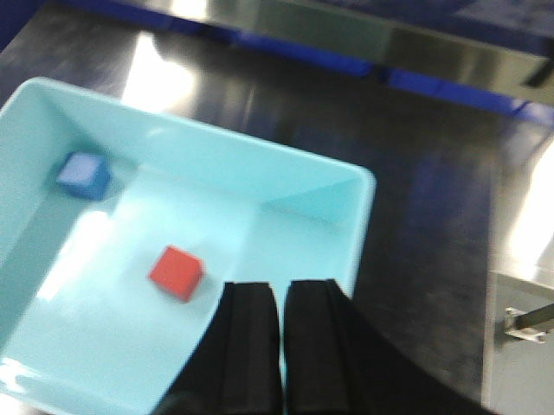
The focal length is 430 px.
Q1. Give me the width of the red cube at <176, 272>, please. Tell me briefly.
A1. Side to side, the width of the red cube at <176, 272> is about 4.2 centimeters.

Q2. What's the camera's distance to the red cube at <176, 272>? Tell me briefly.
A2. The red cube at <176, 272> lies at roughly 38.6 centimeters from the camera.

